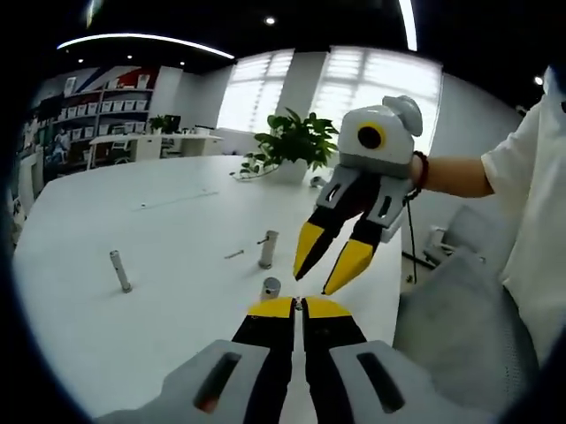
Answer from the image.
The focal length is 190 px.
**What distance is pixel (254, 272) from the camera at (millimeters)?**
roughly 289mm

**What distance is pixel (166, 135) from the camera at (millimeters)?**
roughly 2349mm

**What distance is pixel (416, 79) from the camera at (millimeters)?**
roughly 1557mm

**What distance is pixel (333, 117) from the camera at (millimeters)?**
roughly 2335mm

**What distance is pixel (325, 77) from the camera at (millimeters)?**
roughly 2245mm

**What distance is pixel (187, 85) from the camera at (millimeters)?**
roughly 3658mm

